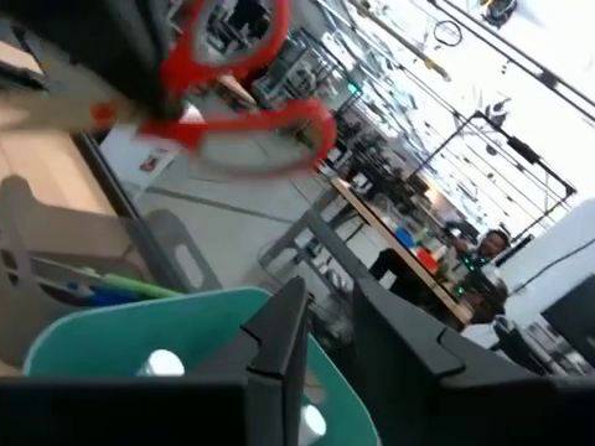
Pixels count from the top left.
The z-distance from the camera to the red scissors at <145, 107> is 19.1 cm.
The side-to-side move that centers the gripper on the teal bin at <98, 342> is 12.8 cm to the left.
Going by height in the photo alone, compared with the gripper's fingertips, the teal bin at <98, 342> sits lower.
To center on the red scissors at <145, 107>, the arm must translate left.
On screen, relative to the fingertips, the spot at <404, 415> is lower.
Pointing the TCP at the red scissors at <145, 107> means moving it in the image up.
